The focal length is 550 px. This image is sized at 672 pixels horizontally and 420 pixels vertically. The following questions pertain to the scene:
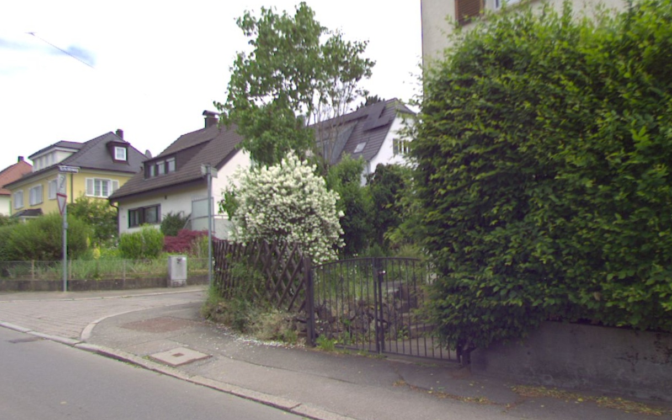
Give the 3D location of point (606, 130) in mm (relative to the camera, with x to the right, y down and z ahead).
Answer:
(2280, -648, 4550)

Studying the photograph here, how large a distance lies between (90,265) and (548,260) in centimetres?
1891

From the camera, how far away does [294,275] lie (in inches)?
311

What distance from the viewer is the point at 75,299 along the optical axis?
1820cm

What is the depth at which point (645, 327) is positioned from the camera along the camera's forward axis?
444 cm

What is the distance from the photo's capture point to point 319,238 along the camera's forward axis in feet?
27.8

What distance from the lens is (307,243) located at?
324 inches

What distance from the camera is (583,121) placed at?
4.69 metres

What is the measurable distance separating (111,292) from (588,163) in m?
17.5

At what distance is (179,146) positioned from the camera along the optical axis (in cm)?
3915

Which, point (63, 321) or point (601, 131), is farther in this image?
point (63, 321)

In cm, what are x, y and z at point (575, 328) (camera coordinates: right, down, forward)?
(219, 105, 487)

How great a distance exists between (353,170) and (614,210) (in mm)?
10217

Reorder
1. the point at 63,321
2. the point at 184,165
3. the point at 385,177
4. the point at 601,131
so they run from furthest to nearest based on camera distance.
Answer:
the point at 184,165 → the point at 385,177 → the point at 63,321 → the point at 601,131

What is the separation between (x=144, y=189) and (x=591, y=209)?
32.7m

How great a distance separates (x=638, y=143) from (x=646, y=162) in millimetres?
174

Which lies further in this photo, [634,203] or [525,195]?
[525,195]

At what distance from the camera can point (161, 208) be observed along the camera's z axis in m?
32.3

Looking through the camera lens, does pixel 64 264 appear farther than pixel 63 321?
Yes

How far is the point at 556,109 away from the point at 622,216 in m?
1.09

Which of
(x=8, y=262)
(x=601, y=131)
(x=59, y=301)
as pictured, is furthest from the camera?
(x=8, y=262)

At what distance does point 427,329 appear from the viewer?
32.7 ft

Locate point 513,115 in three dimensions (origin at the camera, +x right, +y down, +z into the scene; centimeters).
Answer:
(168, -87, 514)
